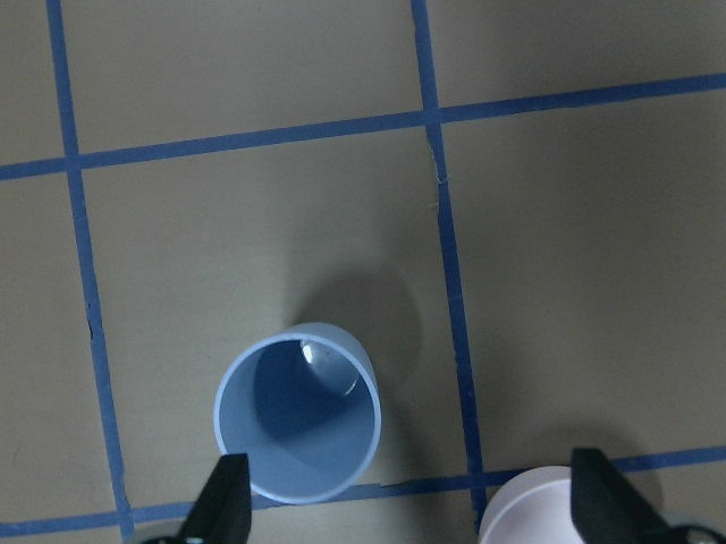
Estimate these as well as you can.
> distance camera the spot at pixel (201, 269)
Roughly 34.8 centimetres.
> Find the distance between the spot at pixel (435, 418) and the camera.
Roughly 34.7 centimetres.
> Give me the range from the camera to the spot at pixel (606, 461).
Roughly 13.4 centimetres.
> For the spot at pixel (264, 305) and the spot at pixel (259, 436), whose distance to the camera is larger?
The spot at pixel (264, 305).
